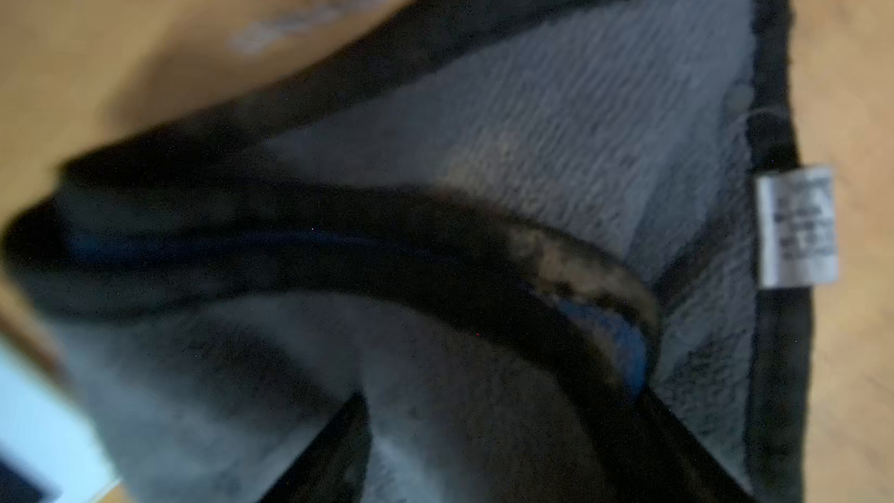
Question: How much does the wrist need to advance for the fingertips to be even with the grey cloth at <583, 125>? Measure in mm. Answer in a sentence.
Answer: Along the gripper's pointing direction, the grey cloth at <583, 125> lies ahead of the fingertips by 14 mm.

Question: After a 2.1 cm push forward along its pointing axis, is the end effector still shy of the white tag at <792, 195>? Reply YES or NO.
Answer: NO

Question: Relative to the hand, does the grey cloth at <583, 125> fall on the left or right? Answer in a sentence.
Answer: Relative to my fingers, the grey cloth at <583, 125> is on my right.

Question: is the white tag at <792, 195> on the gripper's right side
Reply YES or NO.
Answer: YES

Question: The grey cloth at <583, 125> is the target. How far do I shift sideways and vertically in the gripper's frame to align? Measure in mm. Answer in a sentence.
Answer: To line the gripper up with the grey cloth at <583, 125> in its own frame, it should move 20 mm right and 67 mm up.

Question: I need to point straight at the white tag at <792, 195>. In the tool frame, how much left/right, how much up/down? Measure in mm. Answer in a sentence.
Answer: To center the white tag at <792, 195> on the tool axis, the gripper moves 66 mm right and 54 mm up.

